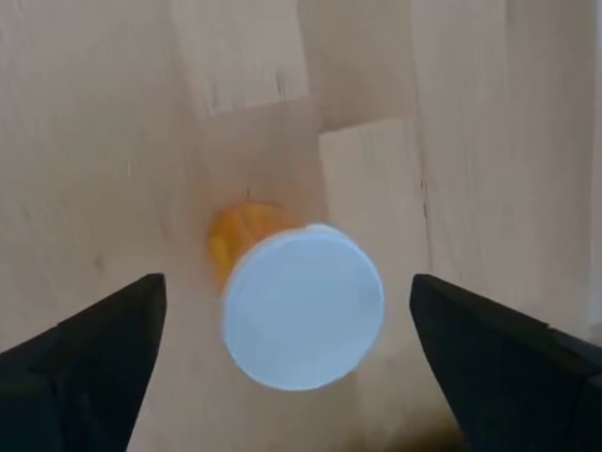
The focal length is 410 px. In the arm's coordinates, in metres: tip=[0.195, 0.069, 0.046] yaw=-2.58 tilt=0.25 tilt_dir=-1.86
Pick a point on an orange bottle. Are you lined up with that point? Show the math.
Orange bottle: pixel (290, 295)
Spot straight below the gripper: (299, 292)
Offset right in the picture ≈ -0.005 m
Offset up in the picture ≈ 0.002 m
Picture right, in the arm's axes = (cos(yaw), sin(yaw)) = (cos(-2.58), sin(-2.58)) = (-0.846, -0.533)
Picture up, in the arm's axes = (-sin(yaw), cos(yaw)) = (0.533, -0.846)
Move = offset right × picture right + offset up × picture up = -0.005 × (-0.846, -0.533) + 0.002 × (0.533, -0.846) = (0.005, 0.001) m
Target = tip + move = (0.195, 0.069) + (0.005, 0.001) = (0.200, 0.070) m
Length of the move = √(0.005² + 0.001²) = 0.005 m
Lined up (within 0.02 m)? 0.005 < 0.02, so yes
